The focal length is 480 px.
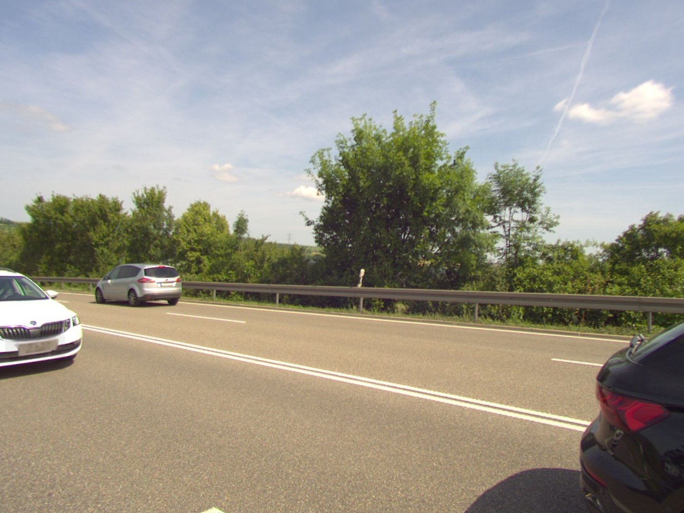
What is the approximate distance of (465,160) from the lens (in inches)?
714

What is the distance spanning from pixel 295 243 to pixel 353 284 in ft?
18.3

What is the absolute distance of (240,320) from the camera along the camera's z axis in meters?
13.8

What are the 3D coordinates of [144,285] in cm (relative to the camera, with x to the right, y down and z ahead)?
(-730, 104, 1766)

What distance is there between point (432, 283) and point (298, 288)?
487 cm

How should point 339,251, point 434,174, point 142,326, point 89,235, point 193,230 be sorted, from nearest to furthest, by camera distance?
1. point 142,326
2. point 434,174
3. point 339,251
4. point 193,230
5. point 89,235

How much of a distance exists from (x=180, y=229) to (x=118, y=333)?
18.5 metres

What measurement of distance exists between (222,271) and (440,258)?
1225 cm

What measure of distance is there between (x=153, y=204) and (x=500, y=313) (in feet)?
75.3

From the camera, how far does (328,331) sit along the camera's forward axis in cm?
1117

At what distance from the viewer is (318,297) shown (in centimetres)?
1915

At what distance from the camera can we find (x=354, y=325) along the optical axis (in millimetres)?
12360

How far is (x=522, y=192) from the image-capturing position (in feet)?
48.6

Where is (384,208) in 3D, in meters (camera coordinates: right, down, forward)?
(1.58, -1.74, 17.82)

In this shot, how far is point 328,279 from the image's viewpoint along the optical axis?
19.9m

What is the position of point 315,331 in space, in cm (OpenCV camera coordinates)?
(-63, 172, 1123)

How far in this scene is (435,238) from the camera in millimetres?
18286

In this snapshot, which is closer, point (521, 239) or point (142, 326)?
point (142, 326)

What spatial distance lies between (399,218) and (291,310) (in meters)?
5.28

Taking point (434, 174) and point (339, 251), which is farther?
point (339, 251)

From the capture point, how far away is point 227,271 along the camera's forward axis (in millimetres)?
23683

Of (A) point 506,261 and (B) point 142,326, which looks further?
(A) point 506,261

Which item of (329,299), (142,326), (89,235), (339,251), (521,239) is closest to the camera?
(142,326)
